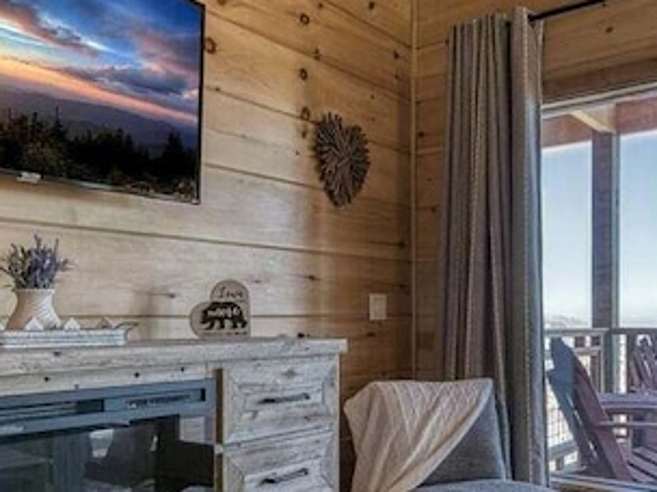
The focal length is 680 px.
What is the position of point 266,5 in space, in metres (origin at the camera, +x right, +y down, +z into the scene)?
(-0.25, -0.93, 2.78)

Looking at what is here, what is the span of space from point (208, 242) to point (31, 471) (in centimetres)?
114

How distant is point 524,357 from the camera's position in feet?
9.36

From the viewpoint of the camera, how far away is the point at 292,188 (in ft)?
9.28

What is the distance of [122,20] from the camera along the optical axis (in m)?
2.03

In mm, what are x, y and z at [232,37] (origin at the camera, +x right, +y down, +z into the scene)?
(-360, -759, 2604)

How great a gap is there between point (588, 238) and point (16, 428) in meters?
2.58

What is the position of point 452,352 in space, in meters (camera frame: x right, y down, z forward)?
(0.55, 0.48, 3.02)

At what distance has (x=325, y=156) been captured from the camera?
117 inches

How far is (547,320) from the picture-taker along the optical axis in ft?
10.5

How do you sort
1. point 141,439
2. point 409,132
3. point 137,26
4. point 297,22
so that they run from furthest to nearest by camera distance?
point 409,132 → point 297,22 → point 137,26 → point 141,439

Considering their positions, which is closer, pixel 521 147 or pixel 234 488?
pixel 234 488

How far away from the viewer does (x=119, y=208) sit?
2.14 m

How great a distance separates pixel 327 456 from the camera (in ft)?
7.12

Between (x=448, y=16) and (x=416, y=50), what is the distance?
0.23 meters

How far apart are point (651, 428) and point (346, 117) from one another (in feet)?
6.21

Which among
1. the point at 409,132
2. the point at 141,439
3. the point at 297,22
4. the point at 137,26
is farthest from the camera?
the point at 409,132

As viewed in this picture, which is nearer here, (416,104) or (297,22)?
(297,22)

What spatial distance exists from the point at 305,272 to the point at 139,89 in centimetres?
109

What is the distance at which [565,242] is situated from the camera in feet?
10.6

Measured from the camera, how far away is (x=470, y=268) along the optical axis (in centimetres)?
300

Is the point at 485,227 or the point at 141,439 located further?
the point at 485,227

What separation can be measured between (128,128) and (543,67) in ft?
6.62
